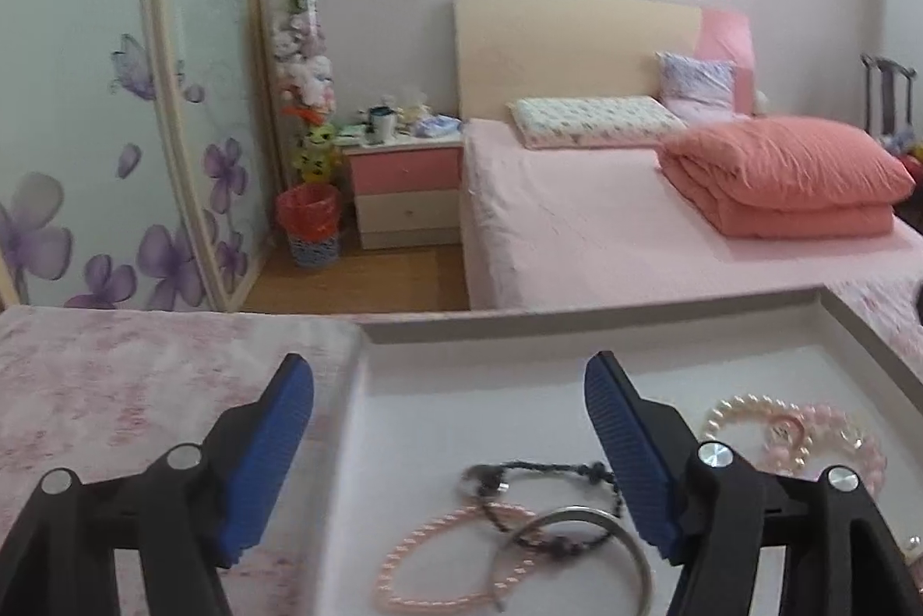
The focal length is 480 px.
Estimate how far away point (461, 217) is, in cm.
180.0
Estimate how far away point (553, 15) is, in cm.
187.2
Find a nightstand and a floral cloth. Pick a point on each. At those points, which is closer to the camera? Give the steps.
Nightstand: at (406, 182), depth ~ 187.6 cm
Floral cloth: at (90, 393), depth ~ 24.9 cm
Depths: 24.9 < 187.6
Closer to the camera: floral cloth
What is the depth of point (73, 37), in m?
0.779
